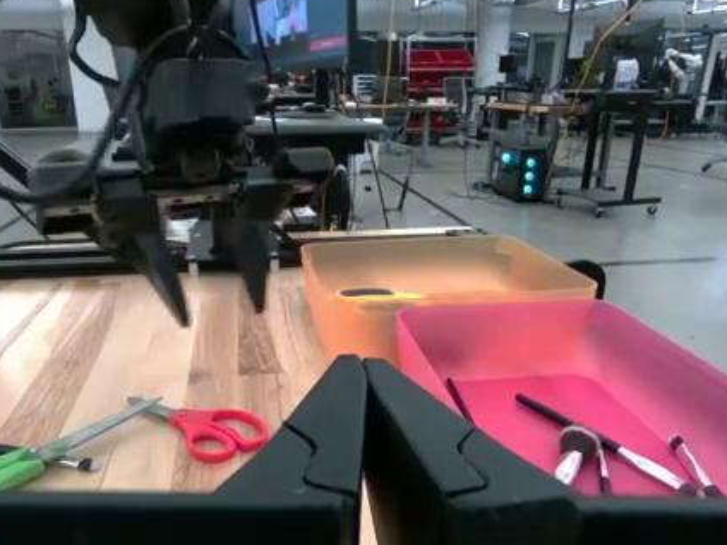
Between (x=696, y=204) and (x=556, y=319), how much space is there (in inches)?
205.99

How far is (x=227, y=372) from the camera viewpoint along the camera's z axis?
1.566 feet

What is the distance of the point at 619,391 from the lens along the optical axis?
464 millimetres

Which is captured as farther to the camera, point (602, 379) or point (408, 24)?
point (408, 24)

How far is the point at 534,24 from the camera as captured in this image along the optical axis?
5208mm

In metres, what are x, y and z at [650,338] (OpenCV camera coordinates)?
(0.216, 0.050, 0.441)

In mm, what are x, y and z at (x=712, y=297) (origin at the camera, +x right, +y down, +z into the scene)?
(1749, 128, 2959)

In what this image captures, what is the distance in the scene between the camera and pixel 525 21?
5210 millimetres

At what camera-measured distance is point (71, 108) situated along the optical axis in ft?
14.82

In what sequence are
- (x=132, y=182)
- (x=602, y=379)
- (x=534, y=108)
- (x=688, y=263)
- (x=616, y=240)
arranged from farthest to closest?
(x=534, y=108)
(x=616, y=240)
(x=688, y=263)
(x=602, y=379)
(x=132, y=182)

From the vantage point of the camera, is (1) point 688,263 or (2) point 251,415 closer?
(2) point 251,415

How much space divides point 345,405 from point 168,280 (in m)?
0.25

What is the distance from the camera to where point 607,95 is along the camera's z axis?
12.644 feet

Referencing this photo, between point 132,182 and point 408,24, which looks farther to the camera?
point 408,24

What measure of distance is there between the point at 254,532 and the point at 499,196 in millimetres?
5323

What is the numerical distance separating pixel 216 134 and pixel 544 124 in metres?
5.21

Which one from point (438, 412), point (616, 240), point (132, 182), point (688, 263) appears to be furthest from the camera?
point (616, 240)

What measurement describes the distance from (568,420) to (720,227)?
4.57m

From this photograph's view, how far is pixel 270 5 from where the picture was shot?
4.202 feet

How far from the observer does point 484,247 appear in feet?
2.30

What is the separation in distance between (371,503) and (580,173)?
5.41m

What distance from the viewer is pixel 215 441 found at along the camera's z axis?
38.4 cm

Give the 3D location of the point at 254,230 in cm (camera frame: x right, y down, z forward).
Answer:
(-6.7, -2.6, 33.5)
